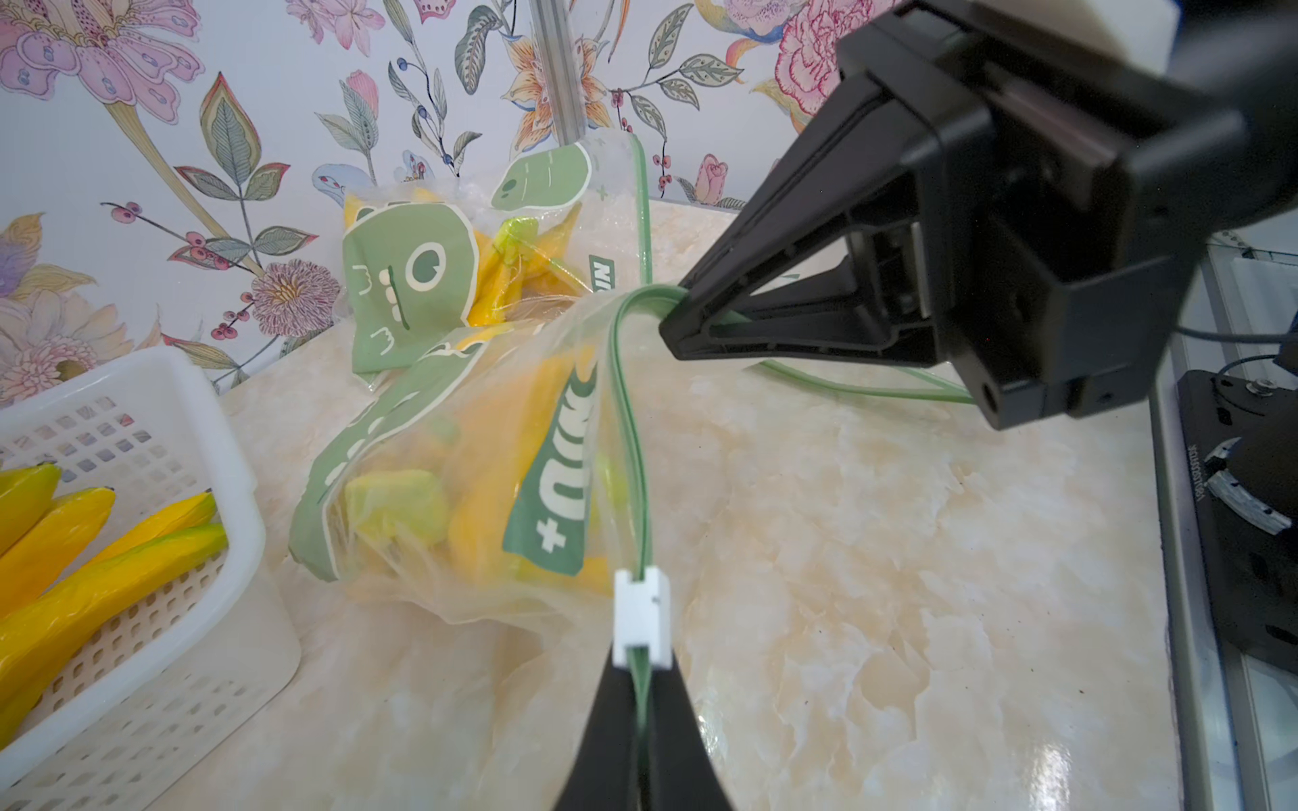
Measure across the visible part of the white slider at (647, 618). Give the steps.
True span ≈ 1.1 cm
Opposite edges: (614, 618), (670, 618)
Span in pixels = 670 − 614 = 56 px
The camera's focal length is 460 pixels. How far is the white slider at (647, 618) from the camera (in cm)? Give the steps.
Distance from the camera = focal length × true span / span in pixels = 460 × 1.1 / 56 = 9.0 cm
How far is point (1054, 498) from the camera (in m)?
0.278
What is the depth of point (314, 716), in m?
0.243
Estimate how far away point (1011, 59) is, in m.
0.095
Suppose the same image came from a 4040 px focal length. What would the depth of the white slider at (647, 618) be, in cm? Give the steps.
Distance from the camera = focal length × true span / span in pixels = 4040 × 1.1 / 56 = 79.4 cm
